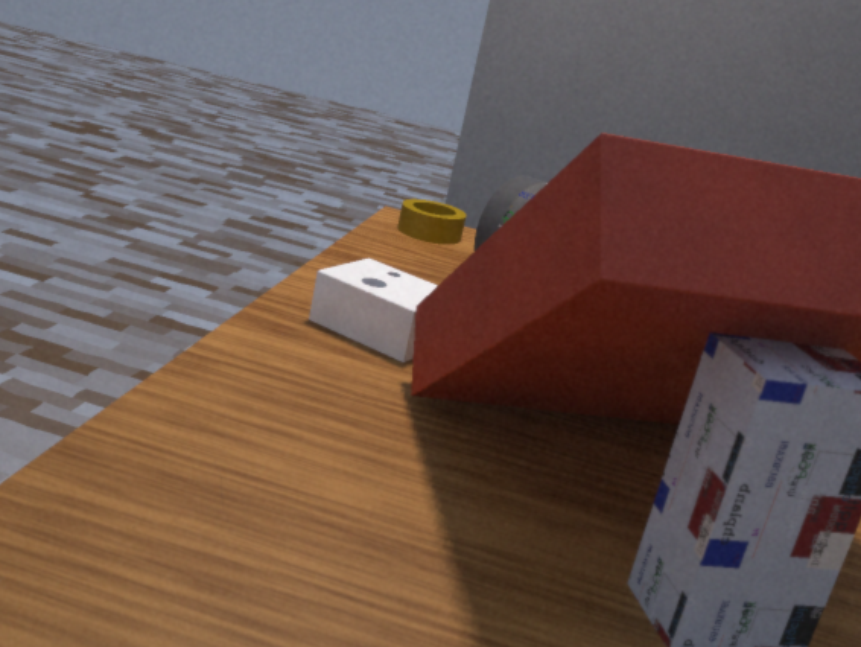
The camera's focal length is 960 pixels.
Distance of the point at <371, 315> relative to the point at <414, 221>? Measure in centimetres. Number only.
21.7
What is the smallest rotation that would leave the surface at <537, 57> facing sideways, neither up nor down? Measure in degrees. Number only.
0
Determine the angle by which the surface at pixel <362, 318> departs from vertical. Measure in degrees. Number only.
0
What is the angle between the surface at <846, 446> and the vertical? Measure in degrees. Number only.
0
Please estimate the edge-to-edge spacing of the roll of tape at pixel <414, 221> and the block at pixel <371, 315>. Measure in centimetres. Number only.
15.8
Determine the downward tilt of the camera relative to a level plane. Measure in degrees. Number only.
20
